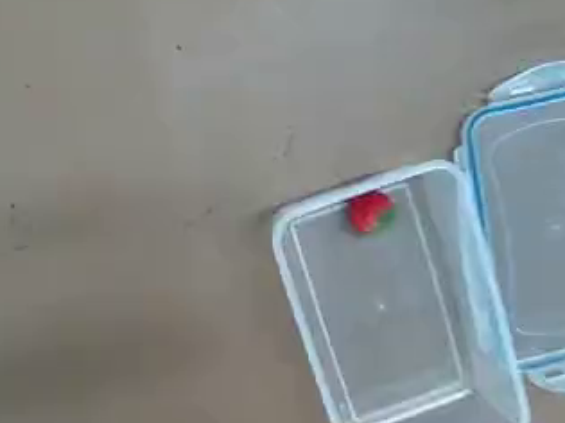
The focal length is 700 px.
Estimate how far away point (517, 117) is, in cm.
48.8
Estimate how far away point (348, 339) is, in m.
0.509
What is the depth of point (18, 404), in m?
0.495
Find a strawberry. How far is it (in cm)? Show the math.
Position in the image: (372, 208)
Opposite edges: (349, 222), (390, 201)
Size in the image = sqrt((390 - 349)^2 + (222 - 201)^2) = 46 px
Physical size ≈ 3.1 cm
Depth = focal length * physical size / size in the image = 700 * 3.1 / 46 = 47.2 cm
